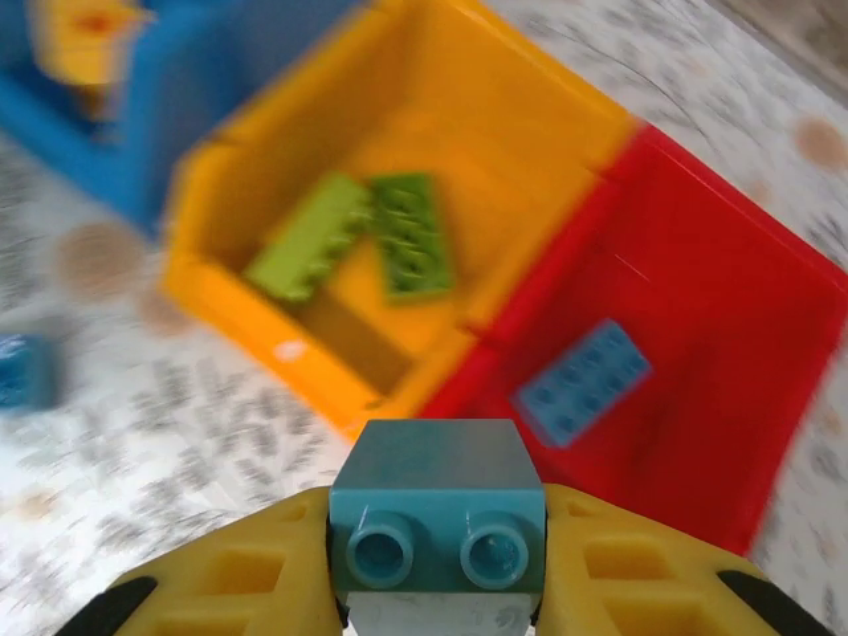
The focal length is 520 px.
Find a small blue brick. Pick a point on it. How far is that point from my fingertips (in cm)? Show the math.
Where the fingertips would meet: pixel (434, 514), depth: about 9.3 cm
Small blue brick: pixel (566, 398), depth: about 24.2 cm
Ahead = object depth - fingertip depth = 24.2 - 9.3 = 14.9 cm
Right of the fingertips: about 6.4 cm
Down from the fingertips: about 0.2 cm
Straight-line distance = sqrt(ahead^2 + right^2 + down^2) = sqrt(14.9^2 + 6.4^2 + 0.2^2) = 16.2 cm
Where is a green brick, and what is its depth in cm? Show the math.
Pixel: (334, 212)
Opposite edges: (269, 294), (358, 183)
Size in pixels = sqrt((358 - 269)^2 + (294 - 183)^2) = 142 px
True size: about 6.7 cm
Distance from the camera = focal length * true size / size in pixels = 520 * 6.7 / 142 = 24.5 cm
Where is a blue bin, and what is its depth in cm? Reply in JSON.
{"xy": [207, 53], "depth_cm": 17.6}
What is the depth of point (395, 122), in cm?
28.5
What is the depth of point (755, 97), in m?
0.34
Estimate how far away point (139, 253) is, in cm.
25.1
